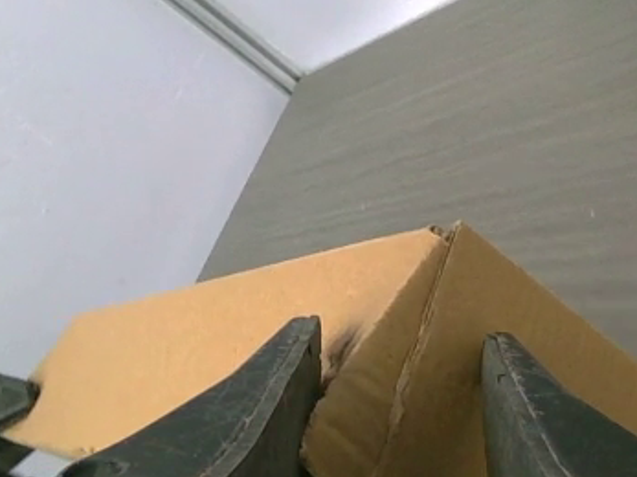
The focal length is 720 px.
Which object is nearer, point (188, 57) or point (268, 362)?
point (268, 362)

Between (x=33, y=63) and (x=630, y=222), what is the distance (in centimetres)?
67.1

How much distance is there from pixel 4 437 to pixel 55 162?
524 millimetres

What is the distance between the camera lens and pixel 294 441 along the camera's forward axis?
113mm

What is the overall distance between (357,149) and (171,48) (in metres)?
0.347

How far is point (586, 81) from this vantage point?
1.417ft

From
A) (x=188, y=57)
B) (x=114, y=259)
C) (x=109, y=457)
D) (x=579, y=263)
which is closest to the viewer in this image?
(x=109, y=457)

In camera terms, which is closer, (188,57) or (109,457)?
(109,457)

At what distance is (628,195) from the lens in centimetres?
35.5

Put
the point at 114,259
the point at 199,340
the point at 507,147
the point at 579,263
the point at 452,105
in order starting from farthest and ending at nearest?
the point at 114,259 > the point at 452,105 > the point at 507,147 > the point at 579,263 > the point at 199,340

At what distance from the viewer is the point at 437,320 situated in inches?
5.51

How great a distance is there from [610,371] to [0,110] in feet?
2.464

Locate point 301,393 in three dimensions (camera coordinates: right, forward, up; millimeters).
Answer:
(-3, 121, -26)

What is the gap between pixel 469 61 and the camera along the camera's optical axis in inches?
22.57

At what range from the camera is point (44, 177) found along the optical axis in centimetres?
80.0

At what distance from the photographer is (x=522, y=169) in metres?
0.440

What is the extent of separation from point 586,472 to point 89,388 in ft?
0.783

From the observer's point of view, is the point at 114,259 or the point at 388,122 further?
the point at 114,259

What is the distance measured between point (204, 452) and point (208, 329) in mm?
135

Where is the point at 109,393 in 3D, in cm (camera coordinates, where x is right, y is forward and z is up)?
(-7.2, 25.8, -5.4)

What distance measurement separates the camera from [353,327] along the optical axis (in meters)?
0.145

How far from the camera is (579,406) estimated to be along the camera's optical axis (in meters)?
0.096

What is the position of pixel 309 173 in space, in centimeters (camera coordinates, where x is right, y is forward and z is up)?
(-0.7, 71.6, 6.4)
